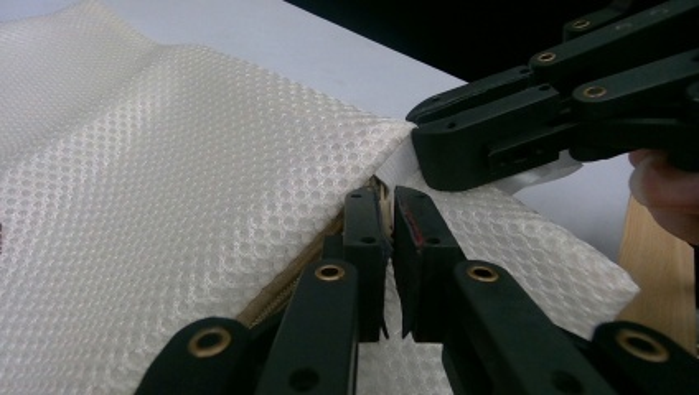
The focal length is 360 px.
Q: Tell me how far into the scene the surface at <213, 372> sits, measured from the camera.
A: About 0.050 m
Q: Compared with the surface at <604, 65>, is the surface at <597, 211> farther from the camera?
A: Yes
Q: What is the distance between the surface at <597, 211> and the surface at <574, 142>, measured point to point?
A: About 0.133 m
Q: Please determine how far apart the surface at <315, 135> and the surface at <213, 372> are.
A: About 0.106 m
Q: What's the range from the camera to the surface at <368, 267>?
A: About 0.076 m
